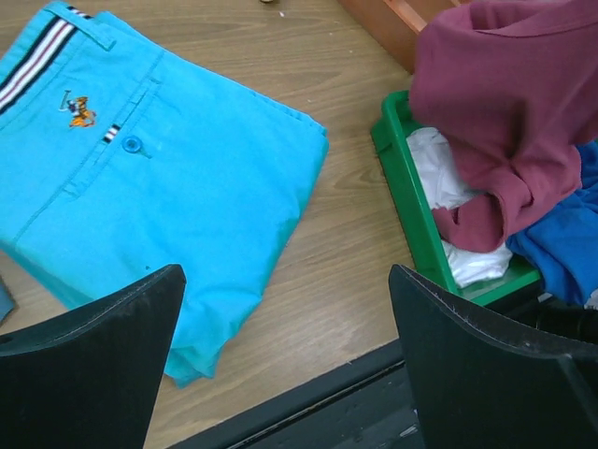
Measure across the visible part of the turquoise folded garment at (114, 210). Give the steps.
Physical span ≈ 25.2 cm
Edge pixels: (65, 306), (191, 63)
Span in pixels = √((191 − 65)² + (306 − 63)²) = 274 px
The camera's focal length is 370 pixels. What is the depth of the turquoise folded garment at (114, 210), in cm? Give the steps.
Distance = focal length × physical span / span in pixels = 370 × 25.2 / 274 = 34.0 cm
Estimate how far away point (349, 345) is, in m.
0.39
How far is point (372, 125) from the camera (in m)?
0.46
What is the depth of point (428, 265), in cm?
40.7
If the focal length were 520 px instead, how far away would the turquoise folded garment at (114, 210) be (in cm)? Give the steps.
Distance = focal length × physical span / span in pixels = 520 × 25.2 / 274 = 47.8 cm
